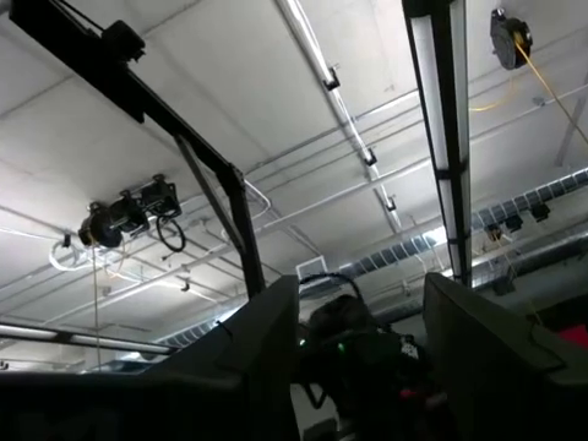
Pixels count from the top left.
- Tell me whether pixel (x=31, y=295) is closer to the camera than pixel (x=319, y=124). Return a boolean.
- false
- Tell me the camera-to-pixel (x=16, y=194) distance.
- 277 cm
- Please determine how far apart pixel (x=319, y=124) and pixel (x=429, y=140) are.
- 105 cm
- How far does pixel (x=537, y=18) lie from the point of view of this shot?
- 247 cm
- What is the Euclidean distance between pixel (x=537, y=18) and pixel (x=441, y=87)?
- 146 cm
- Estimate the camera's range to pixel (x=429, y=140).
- 204 cm
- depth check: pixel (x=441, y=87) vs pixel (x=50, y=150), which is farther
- pixel (x=50, y=150)
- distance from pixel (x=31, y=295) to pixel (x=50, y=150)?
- 191 cm
